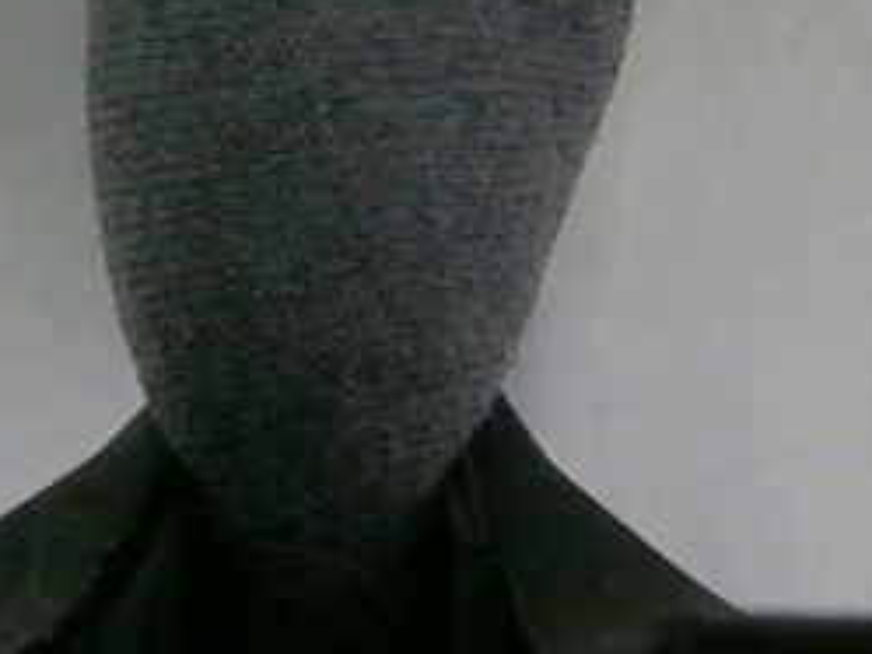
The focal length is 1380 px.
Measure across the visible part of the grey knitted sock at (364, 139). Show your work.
Real size ≈ 3.8 cm
Edge pixels: (91, 105), (581, 167)
Size in the image = sqrt((581 - 91)^2 + (167 - 105)^2) = 494 px
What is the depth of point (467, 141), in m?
0.10
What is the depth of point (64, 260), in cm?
15.0
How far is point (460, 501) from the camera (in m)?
0.10
